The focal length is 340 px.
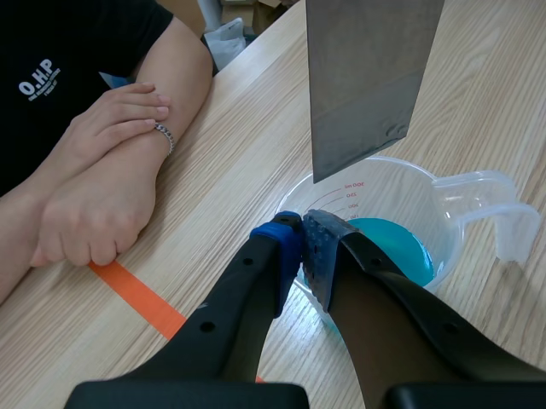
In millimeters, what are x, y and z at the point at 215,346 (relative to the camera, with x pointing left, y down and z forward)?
(11, 25, 61)

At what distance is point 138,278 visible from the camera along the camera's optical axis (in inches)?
11.62

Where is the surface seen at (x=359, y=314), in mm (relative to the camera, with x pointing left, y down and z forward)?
(-23, 28, 91)

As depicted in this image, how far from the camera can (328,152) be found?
11.6 cm

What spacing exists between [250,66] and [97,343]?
0.38 m

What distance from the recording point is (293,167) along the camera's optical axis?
12.85 inches

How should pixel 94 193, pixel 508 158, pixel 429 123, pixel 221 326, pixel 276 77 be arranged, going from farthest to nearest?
pixel 276 77
pixel 429 123
pixel 94 193
pixel 508 158
pixel 221 326

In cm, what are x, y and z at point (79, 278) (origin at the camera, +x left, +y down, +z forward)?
(18.5, 6.3, 31.4)

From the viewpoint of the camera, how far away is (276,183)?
0.32 meters

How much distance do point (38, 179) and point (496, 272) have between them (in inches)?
15.76

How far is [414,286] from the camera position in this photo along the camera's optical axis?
0.256 ft

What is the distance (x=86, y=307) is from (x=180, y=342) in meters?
0.28

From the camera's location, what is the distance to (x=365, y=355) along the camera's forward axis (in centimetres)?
9.0

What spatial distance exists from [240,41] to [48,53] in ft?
4.98

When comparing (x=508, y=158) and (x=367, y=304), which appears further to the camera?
(x=508, y=158)

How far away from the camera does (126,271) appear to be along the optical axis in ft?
1.00

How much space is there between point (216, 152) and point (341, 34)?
29.9 centimetres

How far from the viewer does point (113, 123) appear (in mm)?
326

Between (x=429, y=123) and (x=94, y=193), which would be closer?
(x=94, y=193)

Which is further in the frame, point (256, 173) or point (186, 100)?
point (186, 100)

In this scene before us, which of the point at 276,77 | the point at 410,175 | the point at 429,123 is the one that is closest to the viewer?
the point at 410,175

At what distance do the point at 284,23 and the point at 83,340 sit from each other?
49.4 cm

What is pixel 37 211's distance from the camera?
1.031 ft
